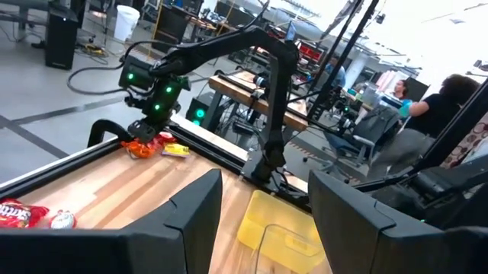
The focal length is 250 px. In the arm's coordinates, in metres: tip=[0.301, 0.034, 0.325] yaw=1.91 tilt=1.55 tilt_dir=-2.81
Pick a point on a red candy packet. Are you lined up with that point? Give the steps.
Red candy packet: at (20, 216)
Spot straight below the gripper: below the image
Offset right in the image ~ -0.249 m
Offset up in the image ~ 0.203 m
Image right, in the arm's axes = (cos(yaw), sin(yaw)) = (cos(1.91), sin(1.91)) = (-0.333, 0.943)
Image up, in the arm's axes = (-sin(yaw), cos(yaw)) = (-0.943, -0.333)
Move = offset right * image right + offset up * image up = -0.249 * (-0.333, 0.943) + 0.203 * (-0.943, -0.333) = (-0.109, -0.302) m
Goal = tip + move = (0.301, 0.034) + (-0.109, -0.302) = (0.192, -0.268) m
Length of the move = sqrt((-0.109)**2 + (-0.302)**2) = 0.321 m
Lined up (within 0.02 m)? 0.321 >= 0.02, so no
